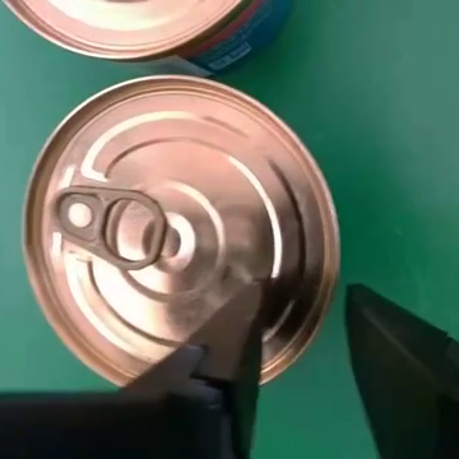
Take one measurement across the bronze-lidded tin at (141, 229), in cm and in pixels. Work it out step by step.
Actual size ≈ 7.9 cm
Endpoints: (23, 232), (337, 226)
Size in the image = √((337 - 23)² + (232 - 226)²) = 314 px
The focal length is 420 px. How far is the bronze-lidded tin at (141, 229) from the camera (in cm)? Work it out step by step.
Depth = focal length × actual size / size in the image = 420 × 7.9 / 314 = 10.6 cm
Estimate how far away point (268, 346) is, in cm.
10.2
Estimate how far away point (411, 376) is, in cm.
7.4
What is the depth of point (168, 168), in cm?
10.1
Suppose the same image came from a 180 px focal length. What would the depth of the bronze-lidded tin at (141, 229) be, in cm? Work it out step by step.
Depth = focal length × actual size / size in the image = 180 × 7.9 / 314 = 4.5 cm
